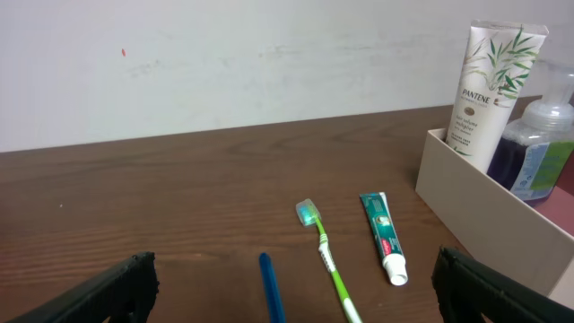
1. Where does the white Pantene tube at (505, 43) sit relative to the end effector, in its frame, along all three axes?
To touch the white Pantene tube at (505, 43), the robot must shift its gripper 194 millimeters to the right, 54 millimeters up and 209 millimeters forward.
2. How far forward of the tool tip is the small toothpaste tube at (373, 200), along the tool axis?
Depth-wise, along the approach, the small toothpaste tube at (373, 200) lies in front of the fingers by 238 millimeters.
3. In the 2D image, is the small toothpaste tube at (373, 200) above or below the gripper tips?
In the 2D image, the small toothpaste tube at (373, 200) is above the gripper tips.
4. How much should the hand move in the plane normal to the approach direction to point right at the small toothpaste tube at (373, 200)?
The sideways and vertical offset from the gripper's axis to the small toothpaste tube at (373, 200) is 106 millimeters to the right and 133 millimeters down.
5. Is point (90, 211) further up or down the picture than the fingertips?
Point (90, 211) is further up in the picture.
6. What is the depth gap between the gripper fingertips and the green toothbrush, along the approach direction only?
The fingertips would draw level with the green toothbrush after a forward move of 228 millimeters.
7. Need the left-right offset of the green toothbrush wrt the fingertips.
With respect to the gripper tips, the lateral displacement of the green toothbrush is 23 millimeters to the right.
